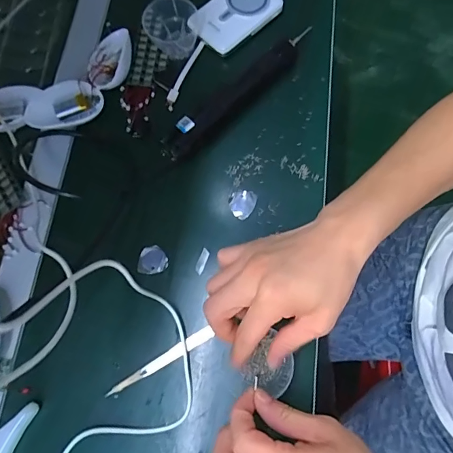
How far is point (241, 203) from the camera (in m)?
0.443
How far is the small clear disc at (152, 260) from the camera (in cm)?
42.7
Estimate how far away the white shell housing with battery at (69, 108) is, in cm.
46.2
